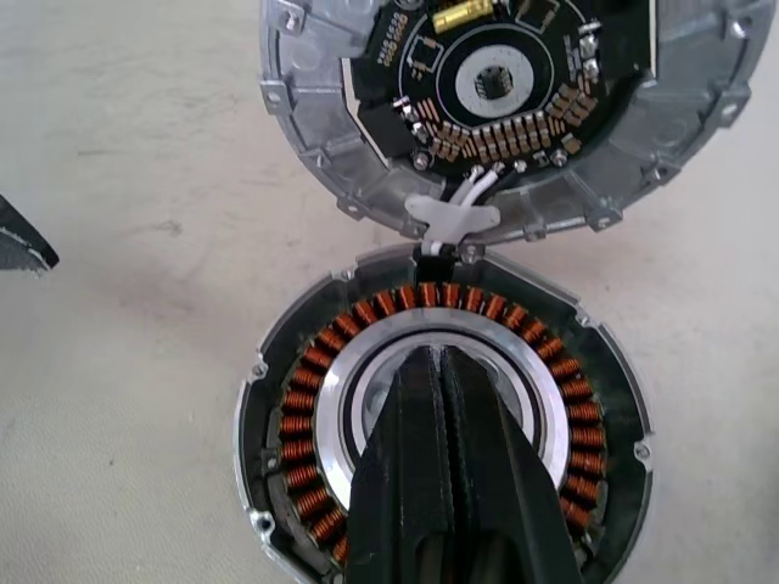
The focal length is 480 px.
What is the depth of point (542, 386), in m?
0.113
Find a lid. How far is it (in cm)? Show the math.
Location: (475, 121)
Edges: (281, 126), (726, 126)
Size in the image = 726 − 281 = 445 px
Real size ≈ 9.0 cm
Depth = focal length × real size ÷ size in the image = 480 × 9.0 ÷ 445 = 9.7 cm
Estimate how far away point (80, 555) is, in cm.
11.6
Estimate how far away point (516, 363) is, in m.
0.116
